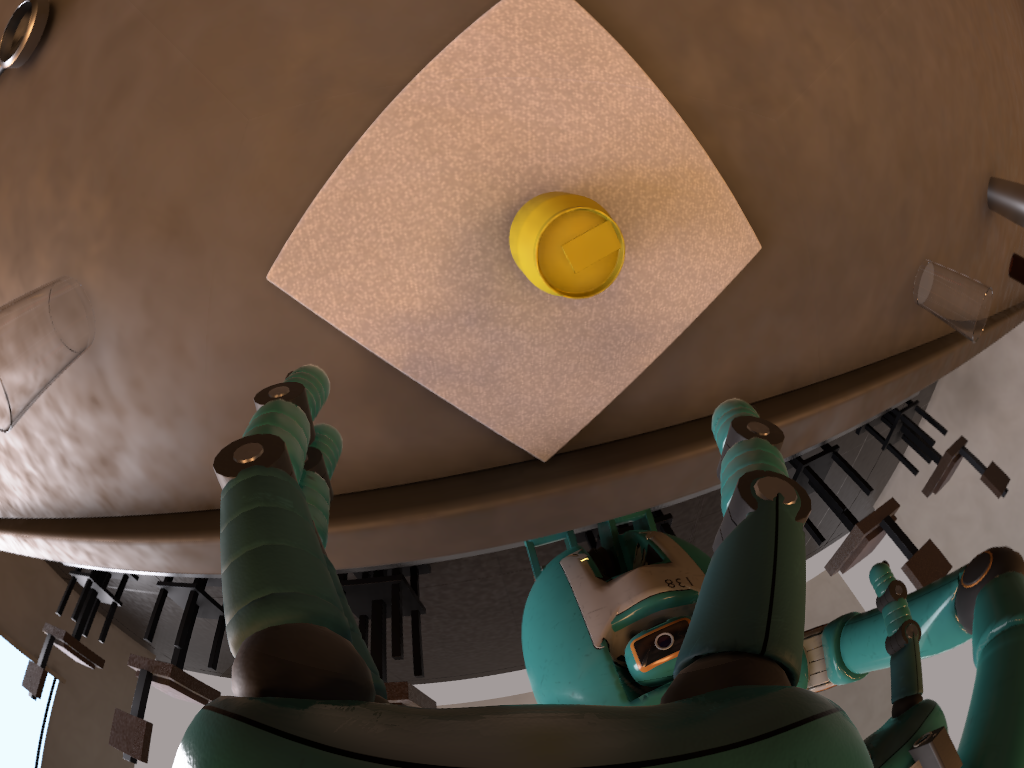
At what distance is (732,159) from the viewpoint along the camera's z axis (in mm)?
193

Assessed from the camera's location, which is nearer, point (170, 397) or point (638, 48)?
point (638, 48)

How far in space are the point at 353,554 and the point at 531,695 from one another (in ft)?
15.729

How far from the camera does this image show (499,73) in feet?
0.482

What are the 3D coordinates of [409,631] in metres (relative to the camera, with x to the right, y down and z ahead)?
(-0.695, 1.679, 2.223)

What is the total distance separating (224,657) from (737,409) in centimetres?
445.2

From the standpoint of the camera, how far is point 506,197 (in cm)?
18.1

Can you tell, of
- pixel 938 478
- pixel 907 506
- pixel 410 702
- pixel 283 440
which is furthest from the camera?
pixel 907 506

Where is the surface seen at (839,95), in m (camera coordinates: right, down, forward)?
(0.257, -0.227, 0.167)

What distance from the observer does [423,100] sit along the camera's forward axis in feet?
0.487

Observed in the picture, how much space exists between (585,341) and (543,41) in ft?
0.566

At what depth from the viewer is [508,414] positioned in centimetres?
25.0

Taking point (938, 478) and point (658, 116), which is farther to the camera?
point (938, 478)

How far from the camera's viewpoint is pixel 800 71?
0.159m

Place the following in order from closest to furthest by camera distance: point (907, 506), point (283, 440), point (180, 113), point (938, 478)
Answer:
point (283, 440) < point (180, 113) < point (938, 478) < point (907, 506)

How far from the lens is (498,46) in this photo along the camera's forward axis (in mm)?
139

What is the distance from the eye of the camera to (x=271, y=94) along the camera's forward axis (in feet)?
0.441

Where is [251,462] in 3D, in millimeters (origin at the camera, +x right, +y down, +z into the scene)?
(-53, 16, 66)

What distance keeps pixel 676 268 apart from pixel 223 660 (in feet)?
15.098

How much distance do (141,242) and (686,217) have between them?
333 millimetres

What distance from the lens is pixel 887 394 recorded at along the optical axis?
31.0 cm

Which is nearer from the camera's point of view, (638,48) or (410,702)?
(638,48)

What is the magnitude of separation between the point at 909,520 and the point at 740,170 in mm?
5324
